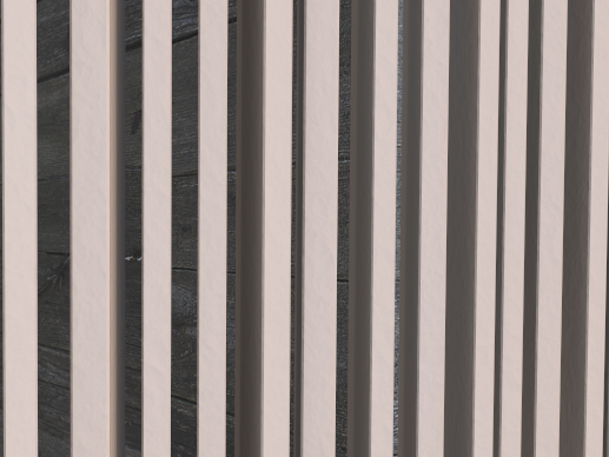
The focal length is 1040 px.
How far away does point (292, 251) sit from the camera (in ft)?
4.31

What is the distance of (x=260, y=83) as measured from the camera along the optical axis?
18.7 inches

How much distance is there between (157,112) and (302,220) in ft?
0.30

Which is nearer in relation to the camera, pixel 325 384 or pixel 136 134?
pixel 325 384

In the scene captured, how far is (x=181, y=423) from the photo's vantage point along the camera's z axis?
157 cm

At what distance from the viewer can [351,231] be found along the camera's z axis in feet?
1.83

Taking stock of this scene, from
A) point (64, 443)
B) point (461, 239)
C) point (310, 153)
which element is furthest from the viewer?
point (64, 443)

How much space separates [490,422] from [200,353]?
0.17 m

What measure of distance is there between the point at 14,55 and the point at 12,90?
0.04ft

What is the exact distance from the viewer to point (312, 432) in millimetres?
487

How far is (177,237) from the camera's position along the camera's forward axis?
1583mm

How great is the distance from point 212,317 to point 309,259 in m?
0.06

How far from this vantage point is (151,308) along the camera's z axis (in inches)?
17.3

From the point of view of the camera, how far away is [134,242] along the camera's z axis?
5.62 feet

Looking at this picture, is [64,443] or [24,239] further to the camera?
[64,443]

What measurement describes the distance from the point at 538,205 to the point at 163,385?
240mm

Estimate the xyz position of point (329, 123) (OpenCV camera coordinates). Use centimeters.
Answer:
(1, -5, 49)

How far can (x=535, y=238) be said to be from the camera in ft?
1.89

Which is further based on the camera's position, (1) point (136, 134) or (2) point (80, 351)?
(1) point (136, 134)

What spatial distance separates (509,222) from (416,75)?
3.5 inches

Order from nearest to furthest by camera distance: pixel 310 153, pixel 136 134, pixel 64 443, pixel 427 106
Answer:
pixel 310 153 < pixel 427 106 < pixel 136 134 < pixel 64 443

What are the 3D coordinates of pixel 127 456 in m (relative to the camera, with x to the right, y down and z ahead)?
(-0.30, 0.39, 1.74)

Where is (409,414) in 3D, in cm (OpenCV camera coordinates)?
(5, 10, 55)
